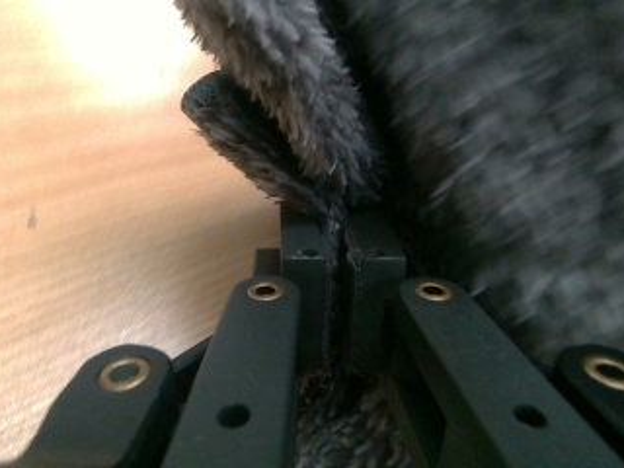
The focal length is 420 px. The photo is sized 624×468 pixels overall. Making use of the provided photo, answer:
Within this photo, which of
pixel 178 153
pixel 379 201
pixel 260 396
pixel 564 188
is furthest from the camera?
pixel 178 153

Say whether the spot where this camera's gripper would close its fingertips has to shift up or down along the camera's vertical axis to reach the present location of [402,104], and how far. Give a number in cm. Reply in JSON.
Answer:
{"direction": "up", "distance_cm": 2.1}

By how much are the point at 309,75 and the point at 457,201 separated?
0.037 meters

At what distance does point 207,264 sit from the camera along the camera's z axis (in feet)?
0.414

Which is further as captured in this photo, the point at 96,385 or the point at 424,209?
the point at 424,209

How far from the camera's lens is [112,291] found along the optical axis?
0.115 metres

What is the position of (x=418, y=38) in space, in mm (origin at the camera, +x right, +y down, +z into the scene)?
(20, -37, 80)

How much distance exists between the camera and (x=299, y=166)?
3.74 inches

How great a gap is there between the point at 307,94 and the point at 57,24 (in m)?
0.146

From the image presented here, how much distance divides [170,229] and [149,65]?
78 millimetres

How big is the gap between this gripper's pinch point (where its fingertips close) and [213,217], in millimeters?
43

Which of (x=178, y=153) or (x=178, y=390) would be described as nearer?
(x=178, y=390)

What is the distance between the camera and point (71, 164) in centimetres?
13.3

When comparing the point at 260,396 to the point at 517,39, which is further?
the point at 517,39

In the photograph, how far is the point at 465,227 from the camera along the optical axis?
81 millimetres

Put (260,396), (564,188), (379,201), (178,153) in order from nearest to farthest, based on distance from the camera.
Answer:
1. (260,396)
2. (564,188)
3. (379,201)
4. (178,153)

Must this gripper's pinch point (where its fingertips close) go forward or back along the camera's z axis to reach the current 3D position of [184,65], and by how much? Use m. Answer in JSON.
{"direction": "forward", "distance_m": 0.063}

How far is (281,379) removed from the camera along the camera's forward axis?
2.23 inches

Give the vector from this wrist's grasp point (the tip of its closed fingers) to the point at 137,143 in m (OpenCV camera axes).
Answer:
(-0.062, -0.027, 0.036)

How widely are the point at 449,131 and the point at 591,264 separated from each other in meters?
0.033

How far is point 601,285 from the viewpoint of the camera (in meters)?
0.073

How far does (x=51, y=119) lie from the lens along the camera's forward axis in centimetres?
14.1

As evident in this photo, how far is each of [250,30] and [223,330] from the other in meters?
0.052

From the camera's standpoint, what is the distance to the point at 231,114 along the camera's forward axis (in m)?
0.094

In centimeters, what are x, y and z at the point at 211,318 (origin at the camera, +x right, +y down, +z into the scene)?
(-2.8, 2.4, 11.8)

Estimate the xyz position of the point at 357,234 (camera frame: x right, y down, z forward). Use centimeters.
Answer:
(1.0, 0.0, 9.1)
